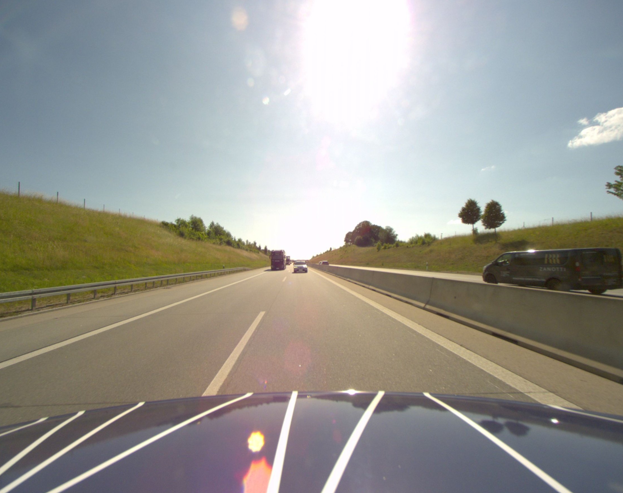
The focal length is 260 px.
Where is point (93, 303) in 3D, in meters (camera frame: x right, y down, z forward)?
(-9.53, 2.49, 10.41)

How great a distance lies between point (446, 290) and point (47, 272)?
1763cm

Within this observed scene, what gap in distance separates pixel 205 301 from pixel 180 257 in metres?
20.5

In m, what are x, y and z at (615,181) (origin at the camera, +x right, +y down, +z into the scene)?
(25.45, -5.33, 23.70)

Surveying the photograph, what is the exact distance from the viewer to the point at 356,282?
55.3 feet

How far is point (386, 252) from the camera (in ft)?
245

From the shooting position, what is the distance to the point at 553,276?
11.4 m

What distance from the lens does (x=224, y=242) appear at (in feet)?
229

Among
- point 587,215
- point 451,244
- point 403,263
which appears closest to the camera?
point 587,215

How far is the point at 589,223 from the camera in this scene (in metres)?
26.8

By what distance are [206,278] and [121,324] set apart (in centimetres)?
1874

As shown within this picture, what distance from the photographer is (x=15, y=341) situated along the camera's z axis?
5.35m

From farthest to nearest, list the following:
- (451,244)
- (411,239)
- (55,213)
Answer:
(411,239)
(451,244)
(55,213)

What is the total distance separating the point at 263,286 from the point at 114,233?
63.6 ft

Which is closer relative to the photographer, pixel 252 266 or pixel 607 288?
pixel 607 288

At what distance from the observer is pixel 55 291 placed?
347 inches

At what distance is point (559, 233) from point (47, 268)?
4170 cm

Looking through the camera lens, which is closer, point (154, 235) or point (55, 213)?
point (55, 213)

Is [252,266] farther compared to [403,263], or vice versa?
[252,266]

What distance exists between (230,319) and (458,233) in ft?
176

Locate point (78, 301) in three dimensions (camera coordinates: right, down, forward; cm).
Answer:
(-1022, 241, 1038)

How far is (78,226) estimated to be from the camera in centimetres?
2044

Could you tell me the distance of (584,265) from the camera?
1037 centimetres
